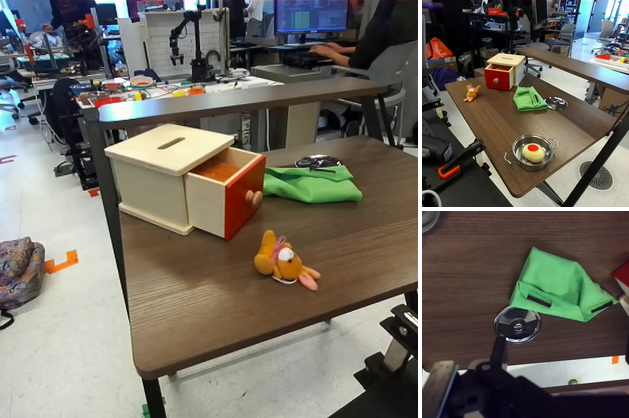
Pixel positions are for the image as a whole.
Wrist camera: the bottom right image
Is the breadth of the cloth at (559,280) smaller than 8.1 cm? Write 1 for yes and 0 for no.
0
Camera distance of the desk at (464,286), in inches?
15.8 in
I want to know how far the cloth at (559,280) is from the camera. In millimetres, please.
396 mm
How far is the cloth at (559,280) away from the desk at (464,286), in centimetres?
17.2 cm
